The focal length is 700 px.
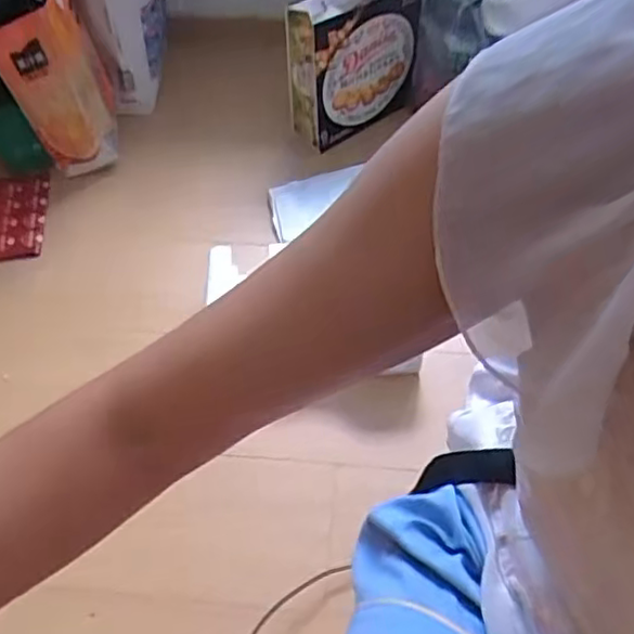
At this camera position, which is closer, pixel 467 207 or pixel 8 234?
pixel 467 207

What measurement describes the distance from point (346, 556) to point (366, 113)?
0.83 metres

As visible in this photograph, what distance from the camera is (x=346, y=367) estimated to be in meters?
0.33

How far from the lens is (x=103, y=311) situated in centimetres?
120.4

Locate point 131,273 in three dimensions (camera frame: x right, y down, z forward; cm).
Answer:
(-33.3, -7.8, 124.7)

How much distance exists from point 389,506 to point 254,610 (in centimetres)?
45.7

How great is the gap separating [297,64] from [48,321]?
0.61 metres

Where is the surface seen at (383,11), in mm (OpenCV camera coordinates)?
(113, -525, 1190)

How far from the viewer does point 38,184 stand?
51.83 inches

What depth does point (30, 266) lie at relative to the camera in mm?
1205

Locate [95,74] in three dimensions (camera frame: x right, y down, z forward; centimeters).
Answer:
(-40.8, -44.8, 127.2)

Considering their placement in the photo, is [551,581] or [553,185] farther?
[551,581]

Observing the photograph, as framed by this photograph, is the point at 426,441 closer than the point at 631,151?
No

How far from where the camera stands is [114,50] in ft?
4.24

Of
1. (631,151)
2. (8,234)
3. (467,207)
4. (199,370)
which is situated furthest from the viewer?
(8,234)

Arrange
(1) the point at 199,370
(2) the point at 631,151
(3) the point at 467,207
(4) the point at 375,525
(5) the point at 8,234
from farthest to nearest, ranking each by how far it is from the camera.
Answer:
(5) the point at 8,234 > (4) the point at 375,525 > (1) the point at 199,370 > (3) the point at 467,207 > (2) the point at 631,151

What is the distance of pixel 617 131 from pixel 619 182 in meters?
0.02

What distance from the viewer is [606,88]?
0.22 m

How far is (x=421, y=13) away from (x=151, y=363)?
3.670ft

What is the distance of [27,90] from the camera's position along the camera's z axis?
120.0 centimetres

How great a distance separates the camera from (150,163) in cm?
134.6

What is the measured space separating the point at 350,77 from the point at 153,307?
1.788 feet

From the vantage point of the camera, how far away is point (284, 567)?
0.92 m
